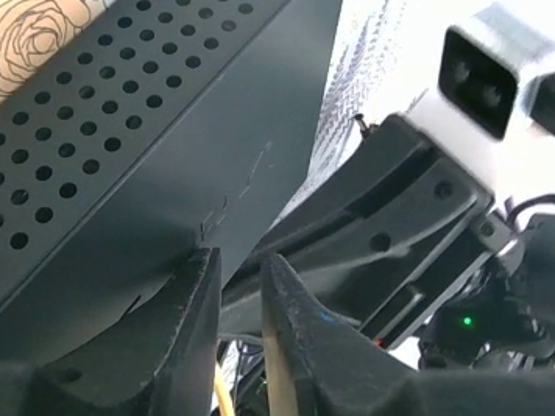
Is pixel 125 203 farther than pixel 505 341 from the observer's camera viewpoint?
No

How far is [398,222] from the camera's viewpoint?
0.795 feet

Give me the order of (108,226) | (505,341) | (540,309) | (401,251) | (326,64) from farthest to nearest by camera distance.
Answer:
1. (505,341)
2. (540,309)
3. (401,251)
4. (326,64)
5. (108,226)

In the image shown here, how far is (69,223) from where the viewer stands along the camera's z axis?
0.292 feet

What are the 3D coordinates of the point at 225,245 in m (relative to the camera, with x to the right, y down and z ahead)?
(-0.014, 0.010, 0.165)

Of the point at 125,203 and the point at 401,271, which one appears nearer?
the point at 125,203

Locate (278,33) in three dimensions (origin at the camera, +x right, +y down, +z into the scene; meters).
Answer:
(0.000, -0.033, 0.114)

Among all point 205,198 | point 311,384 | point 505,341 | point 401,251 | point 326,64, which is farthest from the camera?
point 505,341

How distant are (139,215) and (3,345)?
0.030 meters

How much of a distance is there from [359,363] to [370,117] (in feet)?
1.105

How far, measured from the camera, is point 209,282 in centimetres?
11.8

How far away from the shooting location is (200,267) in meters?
0.126

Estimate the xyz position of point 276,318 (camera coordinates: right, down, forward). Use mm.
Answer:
(0, 18, 103)

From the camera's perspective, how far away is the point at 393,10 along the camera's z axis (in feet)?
0.968

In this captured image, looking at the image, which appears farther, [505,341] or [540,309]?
[505,341]

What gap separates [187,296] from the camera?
4.22 inches

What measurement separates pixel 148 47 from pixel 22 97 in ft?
0.074

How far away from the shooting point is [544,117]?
0.244 m

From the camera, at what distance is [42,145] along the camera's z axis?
93mm

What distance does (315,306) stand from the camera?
4.15 inches

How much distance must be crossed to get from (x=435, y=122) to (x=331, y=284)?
3.34 inches

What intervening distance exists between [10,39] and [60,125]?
15mm

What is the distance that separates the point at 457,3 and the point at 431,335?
0.258 m
